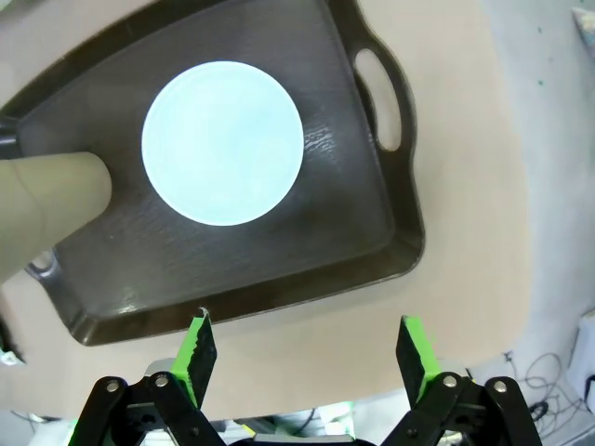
Of the two, point (419, 237) and the blue bowl located at (224, 141), the farther is point (419, 237).
The range from the camera to point (193, 86) is 0.210 m.
Going straight from point (275, 163) to the blue bowl located at (224, 141) covers 0.040 m.
The distance from the camera to point (158, 30) is 0.238 m.
Comparing point (201, 194) with point (530, 375), the object at greater depth is point (530, 375).
Between point (193, 86) and point (66, 219), the distance is 0.136 m.
